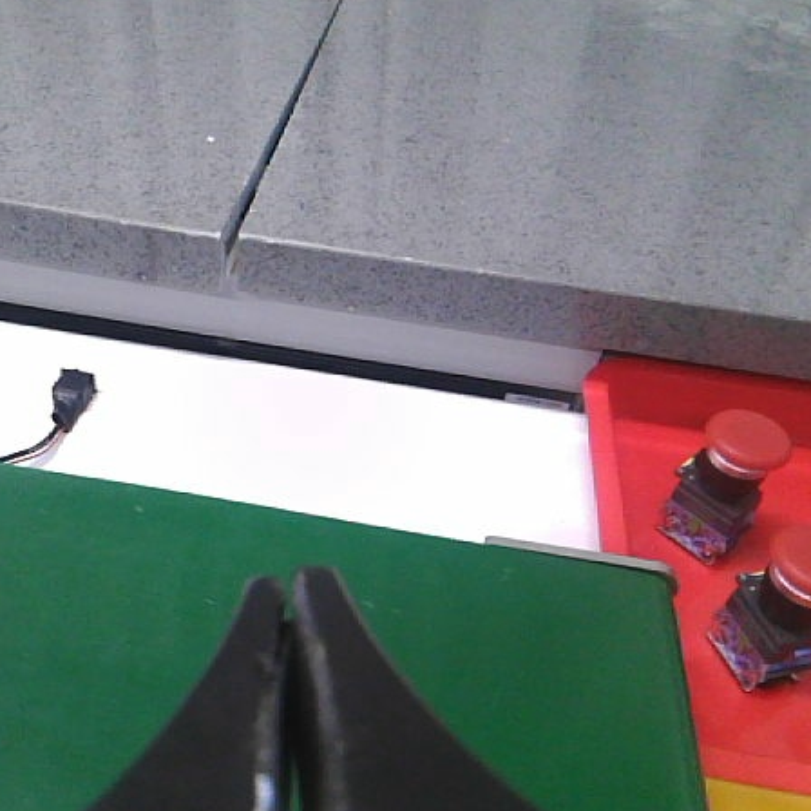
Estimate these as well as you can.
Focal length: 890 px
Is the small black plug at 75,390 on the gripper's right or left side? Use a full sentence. The small black plug at 75,390 lies to the gripper's left.
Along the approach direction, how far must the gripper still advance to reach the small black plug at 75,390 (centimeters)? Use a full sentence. Moving straight along its axis, the tool tip reaches the level of the small black plug at 75,390 after 38.6cm.
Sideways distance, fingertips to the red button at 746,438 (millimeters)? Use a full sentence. The side offset from the fingertips to the red button at 746,438 works out to 209mm right.
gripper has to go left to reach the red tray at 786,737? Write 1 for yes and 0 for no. 0
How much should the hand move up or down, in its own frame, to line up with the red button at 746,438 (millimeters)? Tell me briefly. It's 92mm down.
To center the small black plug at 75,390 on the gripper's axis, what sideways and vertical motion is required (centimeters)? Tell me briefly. Shift 12.7cm left and 10.4cm down.
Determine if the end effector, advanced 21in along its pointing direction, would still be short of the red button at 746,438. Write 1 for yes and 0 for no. 0
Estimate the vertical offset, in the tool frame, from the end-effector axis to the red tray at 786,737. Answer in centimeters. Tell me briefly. The gripper should go 20.1cm down.
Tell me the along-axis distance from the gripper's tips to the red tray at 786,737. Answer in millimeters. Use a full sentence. The remaining forward travel before the fingers are even with the red tray at 786,737 is 216mm.
